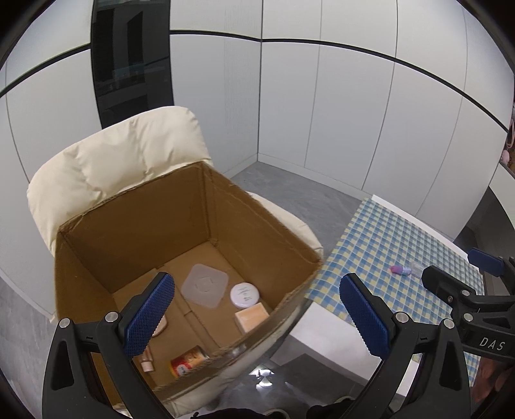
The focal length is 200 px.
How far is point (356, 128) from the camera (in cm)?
104.9
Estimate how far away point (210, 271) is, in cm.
38.7
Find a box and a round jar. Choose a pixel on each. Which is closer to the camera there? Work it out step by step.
Box: pixel (145, 232), depth ≈ 33.5 cm
Round jar: pixel (244, 294), depth ≈ 37.2 cm
Compare the depths: 33.5 < 37.2
Closer to the camera: box
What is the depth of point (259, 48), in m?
1.012
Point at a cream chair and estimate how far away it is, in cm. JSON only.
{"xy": [113, 161], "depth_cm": 37.7}
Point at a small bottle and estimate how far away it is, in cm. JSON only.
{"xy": [146, 361], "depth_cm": 24.5}
